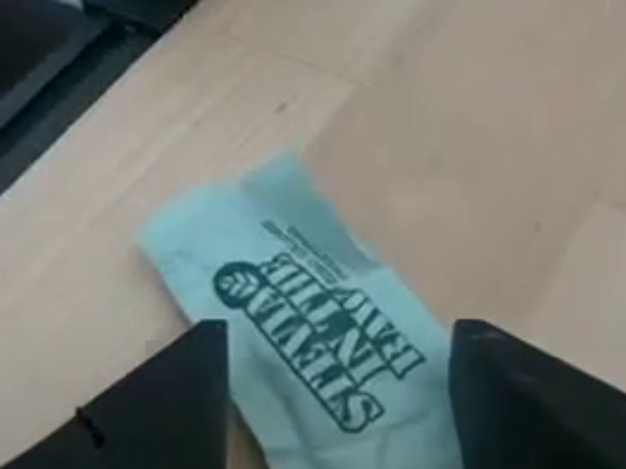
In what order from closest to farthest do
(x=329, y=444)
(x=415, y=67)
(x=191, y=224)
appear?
(x=329, y=444), (x=191, y=224), (x=415, y=67)

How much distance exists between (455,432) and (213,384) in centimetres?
3.6

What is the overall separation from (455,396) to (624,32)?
3.26 inches

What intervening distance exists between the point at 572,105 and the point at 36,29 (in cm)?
40.0

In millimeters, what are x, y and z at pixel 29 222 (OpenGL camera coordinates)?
(-49, 2, -130)

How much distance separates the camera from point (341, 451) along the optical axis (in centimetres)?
10.3

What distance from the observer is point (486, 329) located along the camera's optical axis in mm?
104

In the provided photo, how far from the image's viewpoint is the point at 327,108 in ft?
0.46

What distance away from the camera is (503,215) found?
12.5cm

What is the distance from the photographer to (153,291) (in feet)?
0.40

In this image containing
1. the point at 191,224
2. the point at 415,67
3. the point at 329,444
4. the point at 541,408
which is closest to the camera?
the point at 541,408

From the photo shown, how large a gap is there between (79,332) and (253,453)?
0.03m

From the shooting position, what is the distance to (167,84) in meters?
0.15

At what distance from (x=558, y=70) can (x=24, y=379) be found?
0.11 m

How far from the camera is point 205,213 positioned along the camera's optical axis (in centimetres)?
12.6

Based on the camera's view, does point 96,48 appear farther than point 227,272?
Yes

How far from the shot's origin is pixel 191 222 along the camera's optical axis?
0.12 metres

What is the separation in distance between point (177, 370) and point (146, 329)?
3.4cm

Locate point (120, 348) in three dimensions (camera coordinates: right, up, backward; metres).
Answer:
(-0.030, -0.017, -0.116)

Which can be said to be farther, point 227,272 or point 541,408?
point 227,272

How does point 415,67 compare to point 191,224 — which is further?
point 415,67

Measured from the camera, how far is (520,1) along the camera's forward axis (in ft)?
0.50

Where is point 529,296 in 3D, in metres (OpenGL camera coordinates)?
(0.032, -0.009, -0.116)
